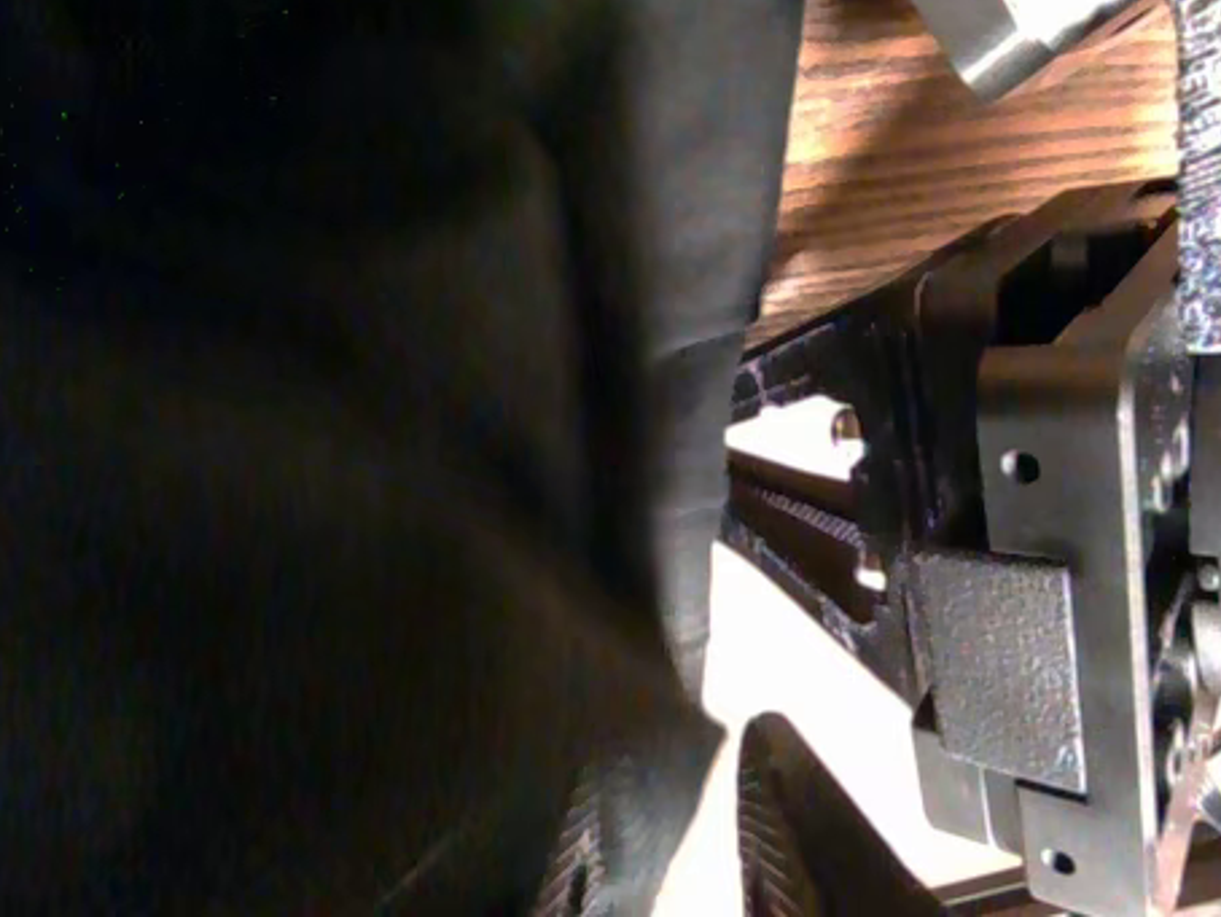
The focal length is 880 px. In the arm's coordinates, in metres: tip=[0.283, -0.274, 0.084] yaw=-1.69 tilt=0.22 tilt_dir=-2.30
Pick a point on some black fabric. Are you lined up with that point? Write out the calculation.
Black fabric: at (294, 221)
Where the gripper would land: (597, 384)
Error right in the picture ≈ -0.046 m
Error up in the picture ≈ 0.033 m
Picture right, in the arm's axes = (cos(yaw), sin(yaw)) = (cos(-1.69), sin(-1.69)) = (-0.119, -0.993)
Picture up, in the arm's axes = (-sin(yaw), cos(yaw)) = (0.993, -0.119)
Move = error right * picture right + error up * picture up = -0.046 * (-0.119, -0.993) + 0.033 * (0.993, -0.119) = (0.038, 0.042) m
Goal = tip + move = (0.283, -0.274) + (0.038, 0.042) = (0.321, -0.232) m
Distance to move = sqrt(0.038^2 + 0.042^2) = 0.057 m
Lined up (within 0.02 m)? 0.057 >= 0.02, so no
